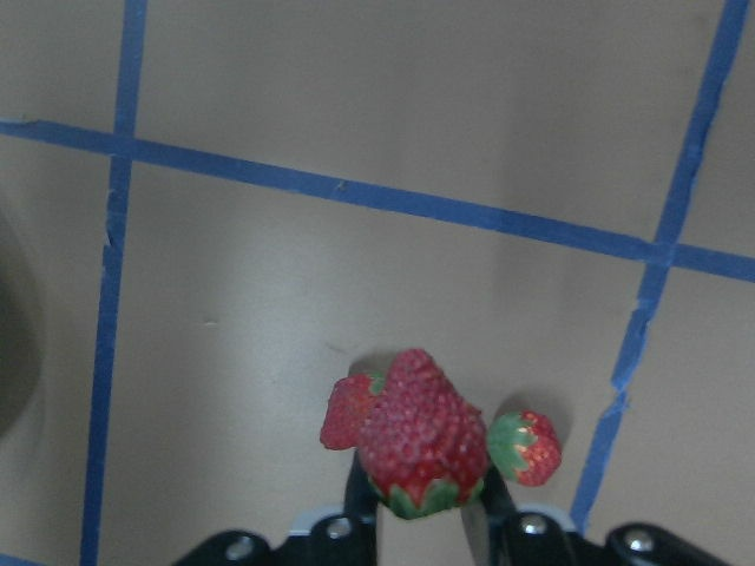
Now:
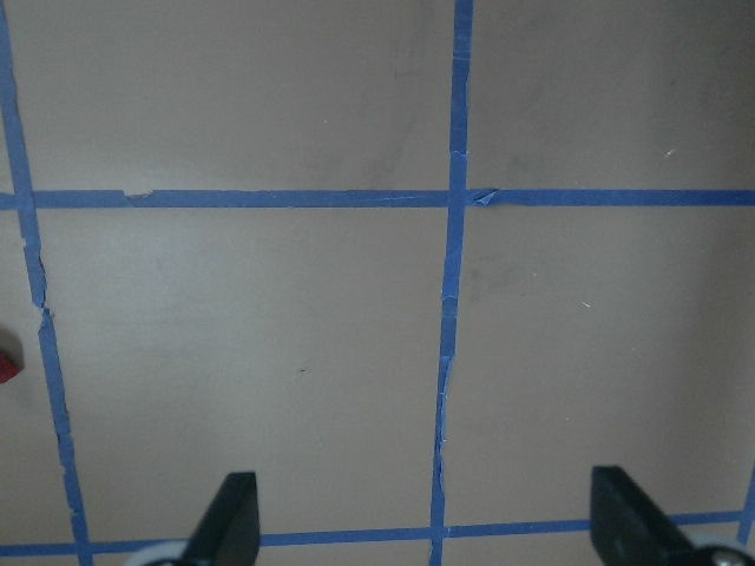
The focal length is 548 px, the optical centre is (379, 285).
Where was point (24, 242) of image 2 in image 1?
[636, 304]
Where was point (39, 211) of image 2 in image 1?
[673, 271]
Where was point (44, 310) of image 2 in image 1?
[620, 394]
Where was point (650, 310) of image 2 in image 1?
out of view
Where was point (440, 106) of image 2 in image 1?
out of view
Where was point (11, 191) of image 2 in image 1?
[651, 238]
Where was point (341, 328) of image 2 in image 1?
out of view
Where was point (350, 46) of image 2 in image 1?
out of view
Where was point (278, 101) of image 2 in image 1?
out of view
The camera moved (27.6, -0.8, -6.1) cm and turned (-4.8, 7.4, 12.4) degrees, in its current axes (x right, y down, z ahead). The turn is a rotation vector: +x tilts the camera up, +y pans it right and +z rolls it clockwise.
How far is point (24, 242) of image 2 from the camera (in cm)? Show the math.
Match in image 1: (636, 304)
Lens distortion: small
With the camera's turn undone = (636, 304) rotated by (4.8, -7.4, -12.4) degrees = (549, 213)
Parallax in x = 549 - 24 = 525 px
Pixels from centre = 549 - 379 = 170 px
Depth = (focal length * move right - pixels from centre * move ahead) / parallax = (548 * 27.6 - 170 * (-6.1)) / 525 = (15124.8 - (-1037)) / 525 = 16161.8 / 525 = 30.8 cm
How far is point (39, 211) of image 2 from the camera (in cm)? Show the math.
Match in image 1: (673, 271)
Lens distortion: small
With the camera's turn undone = (673, 271) rotated by (4.8, -7.4, -12.4) degrees = (576, 175)
Parallax in x = 576 - 39 = 537 px
Pixels from centre = 576 - 379 = 197 px
Depth = (focal length * move right - pixels from centre * move ahead) / parallax = (548 * 27.6 - 197 * (-6.1)) / 537 = (15124.8 - (-1201.7)) / 537 = 16326.5 / 537 = 30.4 cm
